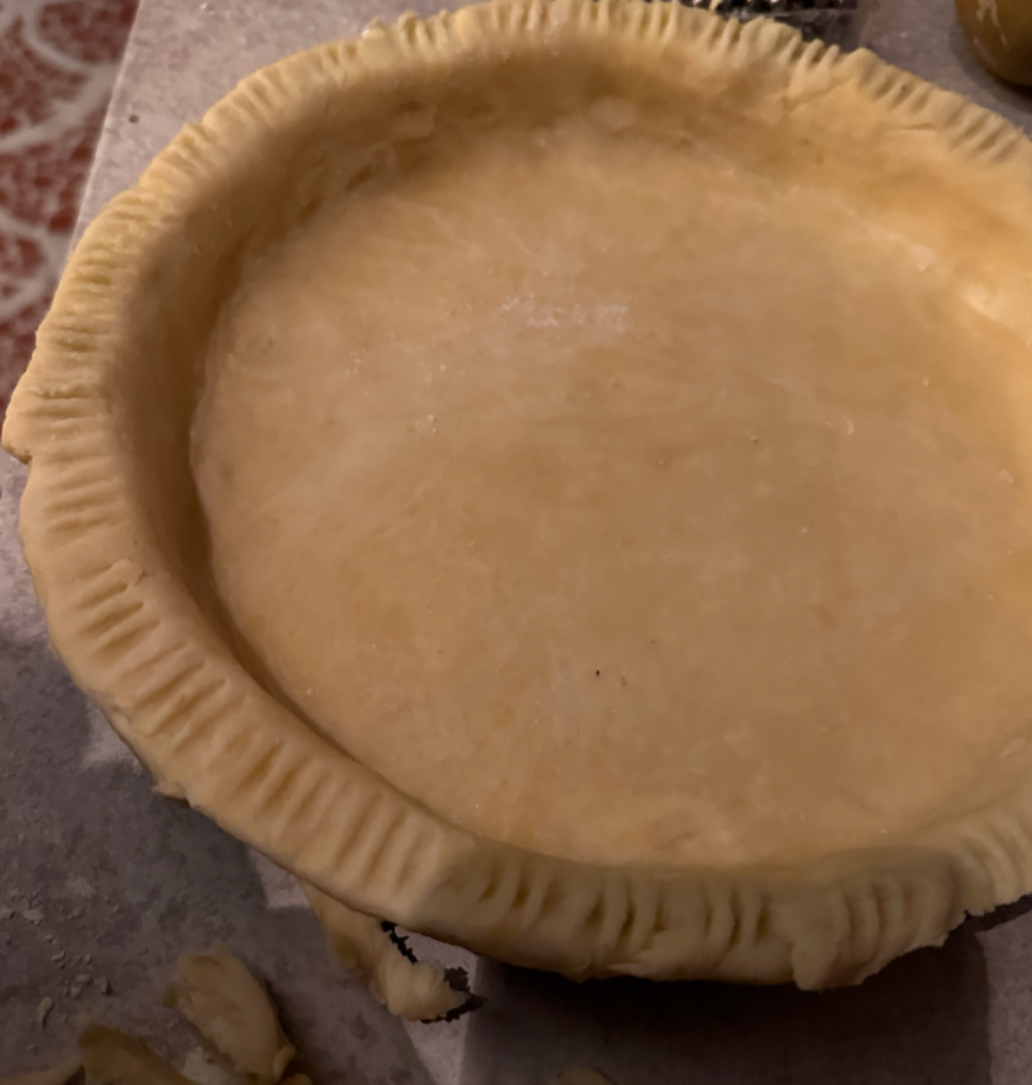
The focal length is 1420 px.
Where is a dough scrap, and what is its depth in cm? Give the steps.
Pixel: (383, 963)
Edges: (302, 886), (444, 1014)
Size in pixels = √((444 − 302)² + (1014 − 886)²) = 191 px
Real size ≈ 4.8 cm
Distance = focal length × real size ÷ size in pixels = 1420 × 4.8 ÷ 191 = 35.7 cm
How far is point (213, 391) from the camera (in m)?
0.370
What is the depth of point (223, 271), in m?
0.381
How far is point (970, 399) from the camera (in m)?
0.370
